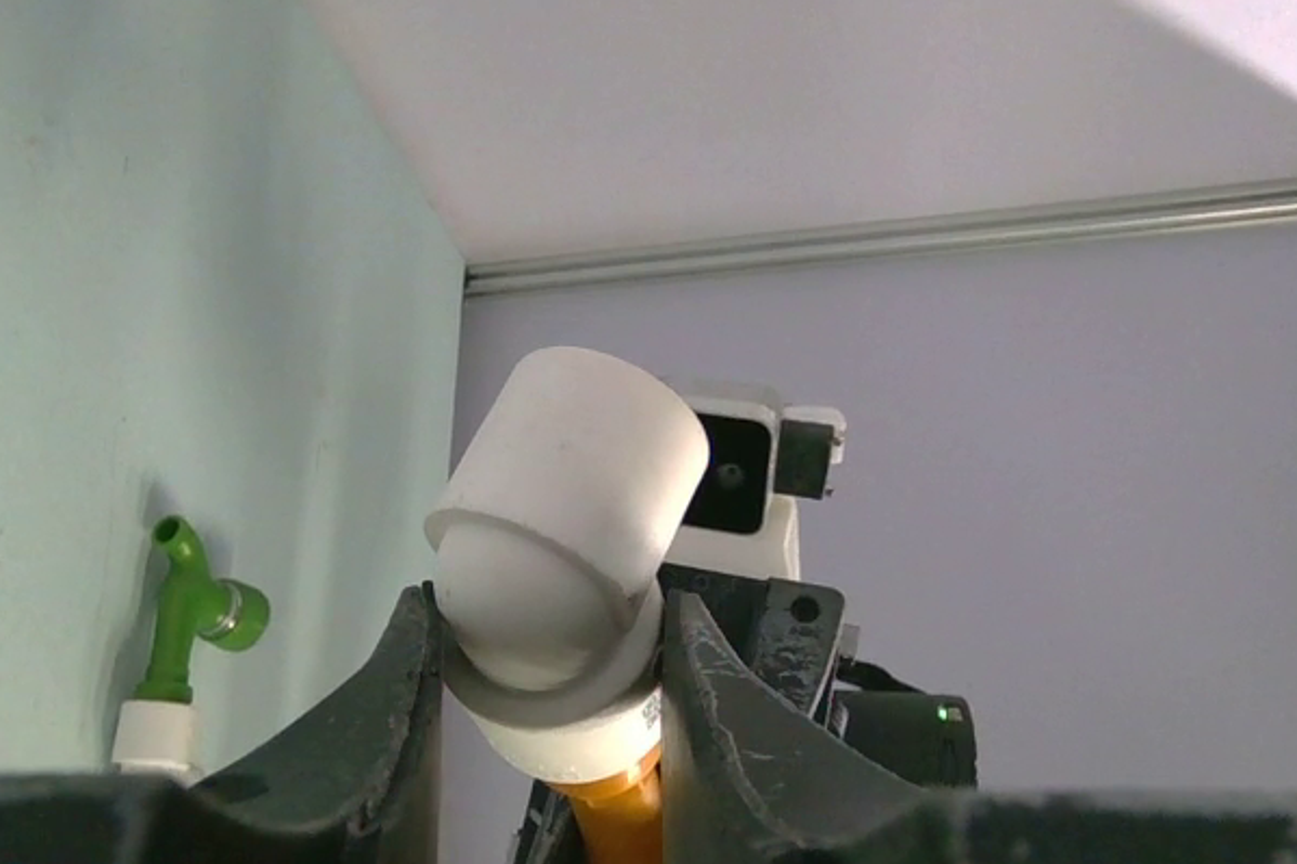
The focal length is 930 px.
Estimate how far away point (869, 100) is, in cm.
80.3
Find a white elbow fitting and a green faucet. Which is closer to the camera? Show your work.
White elbow fitting: at (553, 522), depth ≈ 12.1 cm
Green faucet: at (208, 609), depth ≈ 49.3 cm
Comparison: 12.1 < 49.3
Closer to the camera: white elbow fitting
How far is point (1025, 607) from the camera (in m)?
0.853
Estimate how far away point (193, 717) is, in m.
0.463
